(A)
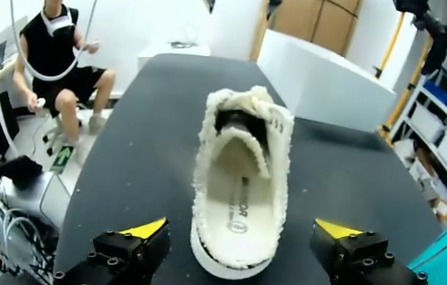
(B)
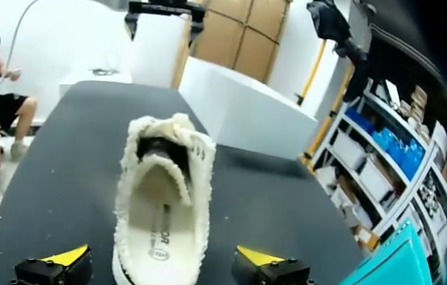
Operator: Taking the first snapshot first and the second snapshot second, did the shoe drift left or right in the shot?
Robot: left
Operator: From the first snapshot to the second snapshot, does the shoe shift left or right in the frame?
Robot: left
